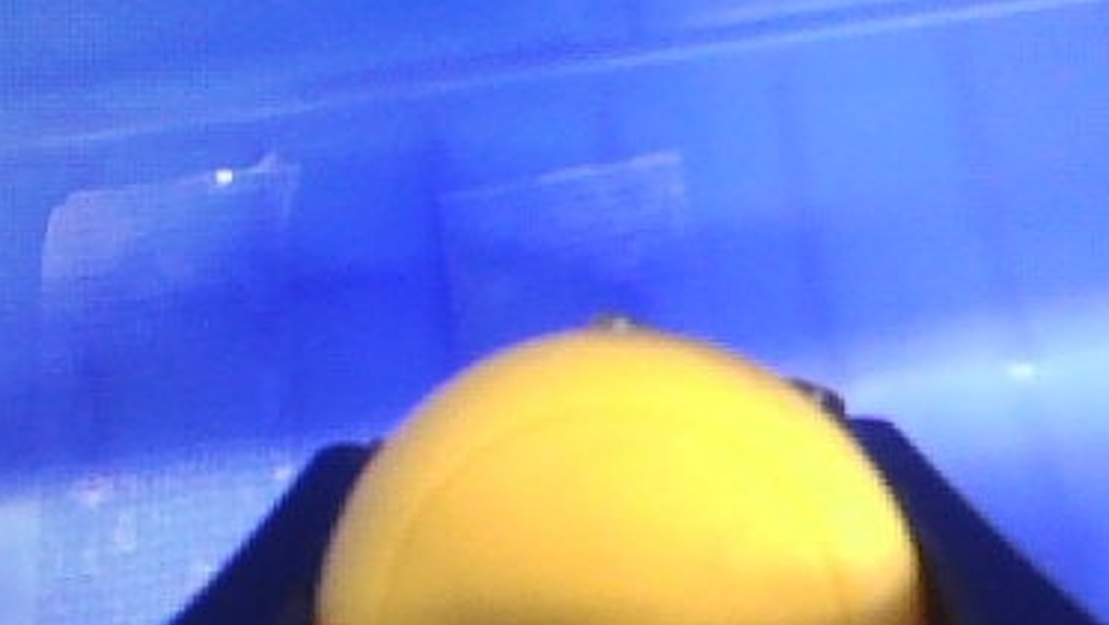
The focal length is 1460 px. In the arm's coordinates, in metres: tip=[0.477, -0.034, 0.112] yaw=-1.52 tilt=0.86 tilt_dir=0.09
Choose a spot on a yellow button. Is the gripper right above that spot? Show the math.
Yellow button: at (625, 614)
Going straight down, the gripper lands at: (617, 552)
Offset right in the image: about 0.001 m
Offset up in the image: about -0.010 m
Image right, in the arm's axes = (cos(yaw), sin(yaw)) = (cos(-1.52), sin(-1.52)) = (0.051, -0.999)
Image up, in the arm's axes = (-sin(yaw), cos(yaw)) = (0.999, 0.051)
Move = offset right * image right + offset up * image up = 0.001 * (0.051, -0.999) + (-0.010) * (0.999, 0.051) = (-0.010, -0.002) m
Target = tip + move = (0.477, -0.034) + (-0.010, -0.002) = (0.467, -0.036) m
Distance to move = sqrt((-0.010)^2 + (-0.002)^2) = 0.010 m
Lined up (within 0.02 m)? 0.010 < 0.02, so yes
